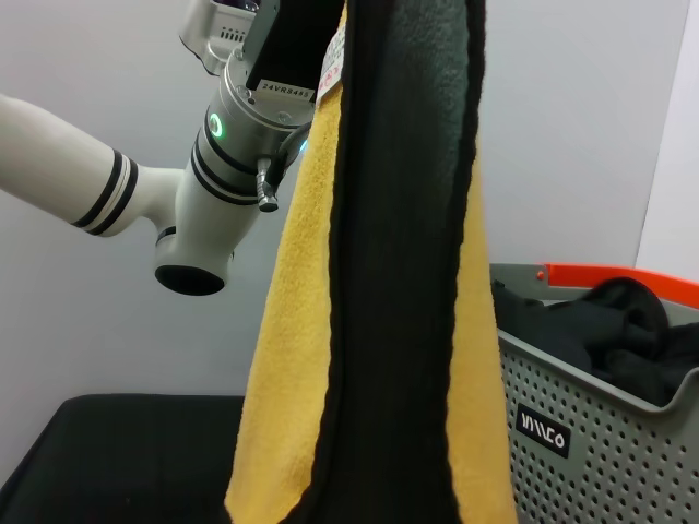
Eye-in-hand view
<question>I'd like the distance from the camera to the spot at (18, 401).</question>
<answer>Along the camera's viewing axis, the spot at (18, 401) is 69.3 cm out.</answer>
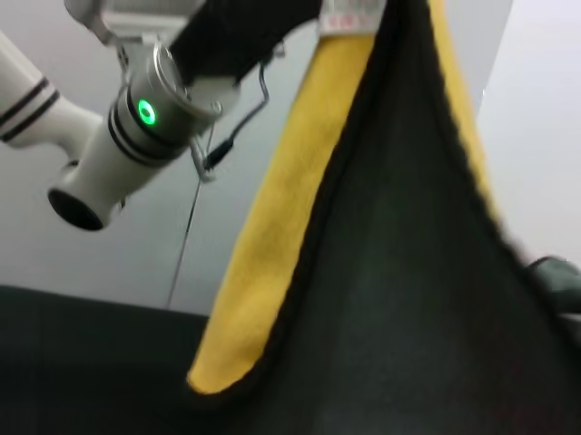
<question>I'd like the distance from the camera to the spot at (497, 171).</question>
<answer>Along the camera's viewing axis, the spot at (497, 171) is 79.5 cm out.</answer>
